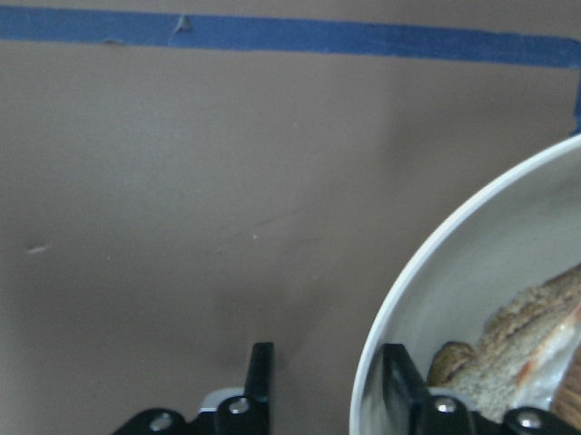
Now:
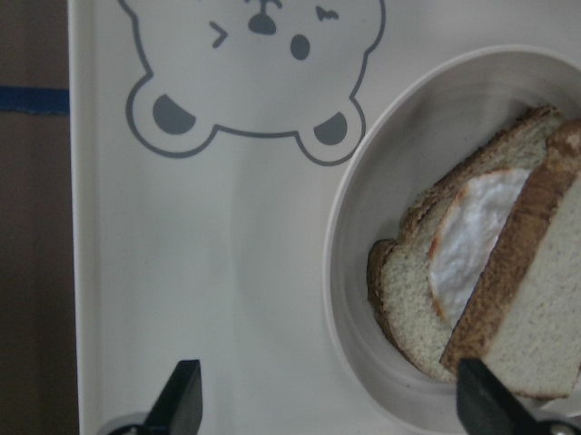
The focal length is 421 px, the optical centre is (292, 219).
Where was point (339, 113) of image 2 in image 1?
out of view
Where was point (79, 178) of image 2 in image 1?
out of view
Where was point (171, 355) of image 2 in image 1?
out of view
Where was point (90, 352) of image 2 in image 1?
out of view
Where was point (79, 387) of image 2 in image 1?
out of view
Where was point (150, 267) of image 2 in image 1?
out of view
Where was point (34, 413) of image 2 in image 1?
out of view
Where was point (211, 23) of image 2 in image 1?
out of view
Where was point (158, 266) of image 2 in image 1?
out of view
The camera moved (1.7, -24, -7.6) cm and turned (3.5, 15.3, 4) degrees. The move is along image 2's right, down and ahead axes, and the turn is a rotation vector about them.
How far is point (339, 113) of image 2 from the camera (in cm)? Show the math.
In image 1: out of view, so can't triangulate
Estimated depth ≈ 19.6 cm
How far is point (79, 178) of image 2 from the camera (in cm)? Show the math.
In image 1: out of view, so can't triangulate
Estimated depth ≈ 16.4 cm
